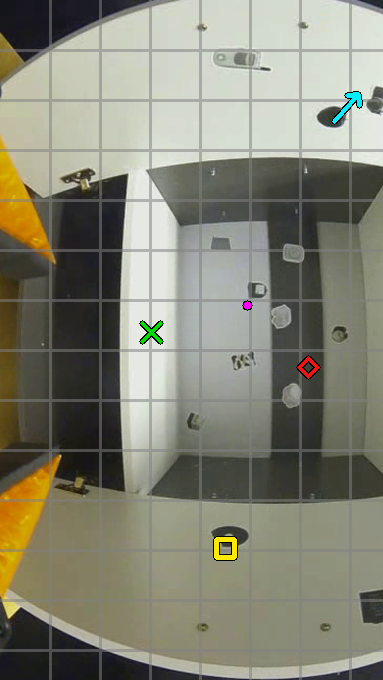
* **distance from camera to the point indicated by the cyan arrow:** 254 millimeters
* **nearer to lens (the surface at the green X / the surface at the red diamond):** the surface at the green X
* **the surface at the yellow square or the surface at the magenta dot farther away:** the surface at the magenta dot
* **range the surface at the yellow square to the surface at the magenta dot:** 484 millimeters
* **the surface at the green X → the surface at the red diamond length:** 365 millimeters
